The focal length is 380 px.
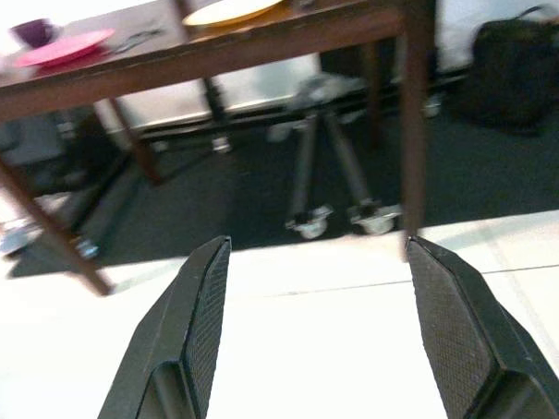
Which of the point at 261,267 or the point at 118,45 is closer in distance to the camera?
the point at 118,45

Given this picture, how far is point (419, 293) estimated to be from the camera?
10.4 centimetres

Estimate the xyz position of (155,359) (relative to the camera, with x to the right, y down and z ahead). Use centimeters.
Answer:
(-2.2, 2.7, 6.7)

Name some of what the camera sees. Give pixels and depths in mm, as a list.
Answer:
- small purple cup (33, 30): 858 mm
- pink plate (64, 46): 816 mm

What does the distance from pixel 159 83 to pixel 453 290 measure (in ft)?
2.326

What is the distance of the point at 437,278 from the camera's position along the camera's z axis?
89mm

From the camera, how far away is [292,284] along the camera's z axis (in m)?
1.016

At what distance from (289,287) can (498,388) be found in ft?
3.142

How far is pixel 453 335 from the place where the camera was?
0.082 meters

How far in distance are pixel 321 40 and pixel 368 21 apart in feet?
0.270

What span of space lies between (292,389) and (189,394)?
2.706 feet

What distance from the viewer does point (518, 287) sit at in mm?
871

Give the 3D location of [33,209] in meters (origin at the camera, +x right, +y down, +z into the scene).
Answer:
(-0.607, -0.001, 0.920)

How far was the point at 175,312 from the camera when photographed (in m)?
0.079

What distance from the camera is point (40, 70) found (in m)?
0.747

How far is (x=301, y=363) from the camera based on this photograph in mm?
852

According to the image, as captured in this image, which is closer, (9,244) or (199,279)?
(199,279)

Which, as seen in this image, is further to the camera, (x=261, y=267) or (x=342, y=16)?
(x=261, y=267)
